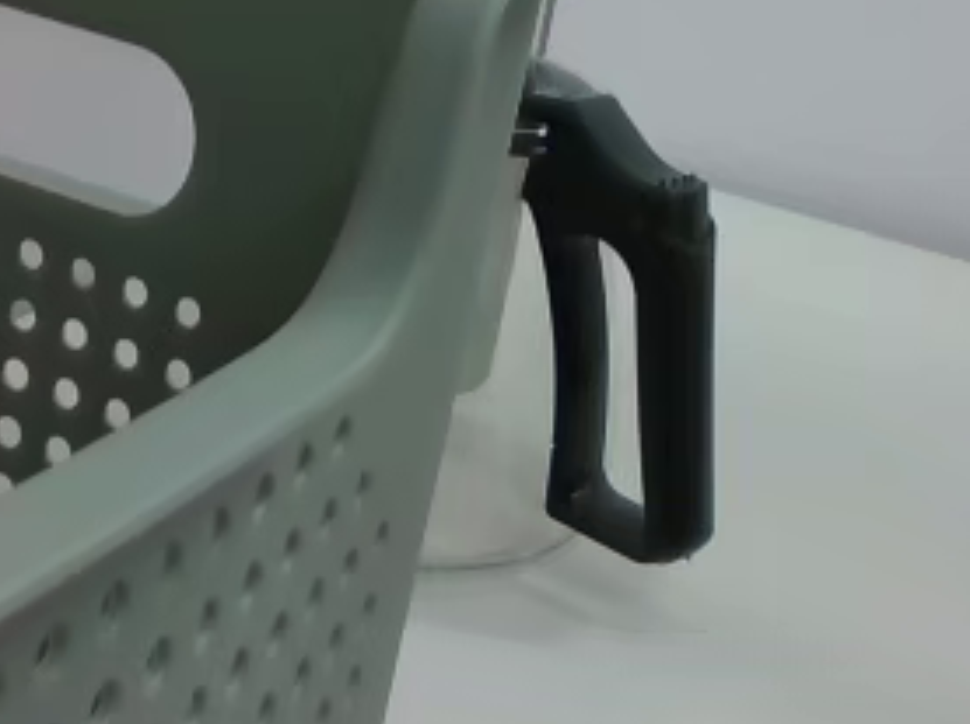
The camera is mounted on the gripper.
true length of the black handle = 10.7 cm
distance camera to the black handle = 47.4 cm
